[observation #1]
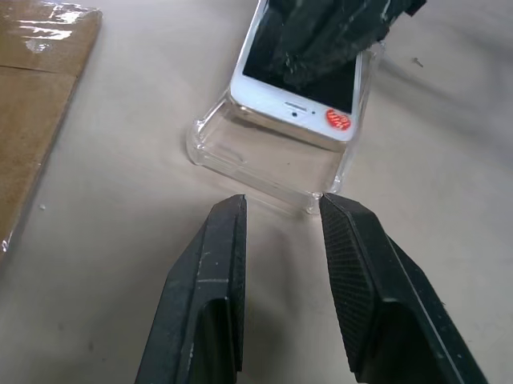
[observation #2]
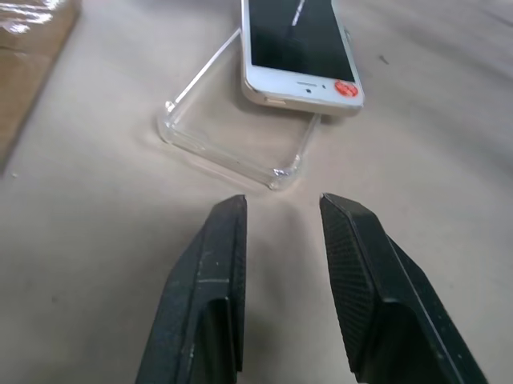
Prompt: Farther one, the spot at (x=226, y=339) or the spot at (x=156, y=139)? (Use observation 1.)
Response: The spot at (x=156, y=139).

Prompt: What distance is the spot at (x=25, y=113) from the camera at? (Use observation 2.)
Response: Roughly 11.1 cm.

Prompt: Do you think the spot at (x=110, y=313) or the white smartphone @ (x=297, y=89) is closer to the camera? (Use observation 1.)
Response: The spot at (x=110, y=313).

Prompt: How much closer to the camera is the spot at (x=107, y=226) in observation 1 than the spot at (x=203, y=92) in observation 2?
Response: 3.6 cm.

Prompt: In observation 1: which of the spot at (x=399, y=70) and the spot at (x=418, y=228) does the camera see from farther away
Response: The spot at (x=399, y=70).

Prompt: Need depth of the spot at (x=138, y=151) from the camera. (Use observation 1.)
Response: Roughly 11.1 cm.

